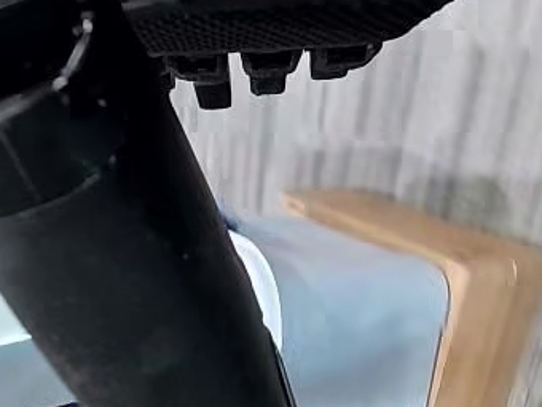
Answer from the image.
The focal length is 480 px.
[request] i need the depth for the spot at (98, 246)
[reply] It's about 2.1 inches away.
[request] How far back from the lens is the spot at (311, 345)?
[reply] It's 17.1 inches away.
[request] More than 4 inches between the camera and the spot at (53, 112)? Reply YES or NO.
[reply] NO
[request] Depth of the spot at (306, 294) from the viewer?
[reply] Depth: 17.8 inches.
